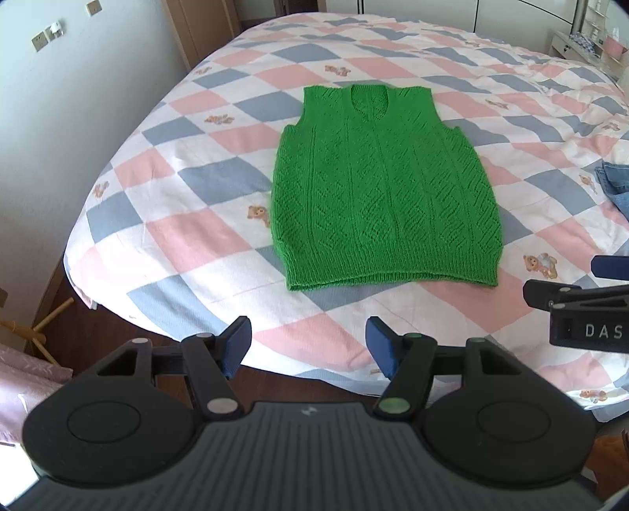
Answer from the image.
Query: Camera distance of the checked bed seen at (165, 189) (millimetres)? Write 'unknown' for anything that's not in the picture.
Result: 526
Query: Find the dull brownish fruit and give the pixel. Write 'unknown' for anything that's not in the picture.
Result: unknown
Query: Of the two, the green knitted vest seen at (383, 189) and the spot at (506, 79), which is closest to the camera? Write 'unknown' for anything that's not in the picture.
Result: green knitted vest seen at (383, 189)
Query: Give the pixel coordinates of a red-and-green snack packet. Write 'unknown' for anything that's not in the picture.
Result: unknown
